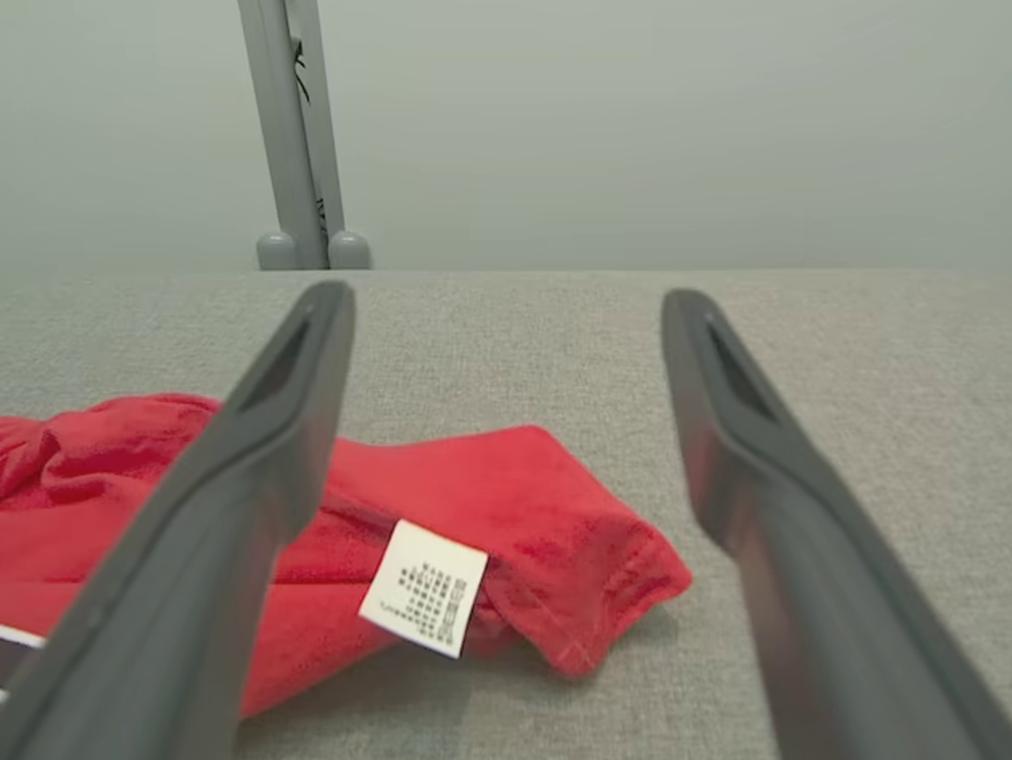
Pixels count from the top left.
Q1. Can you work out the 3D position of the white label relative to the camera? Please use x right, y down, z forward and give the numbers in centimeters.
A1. (-2.2, 8.1, 19.7)

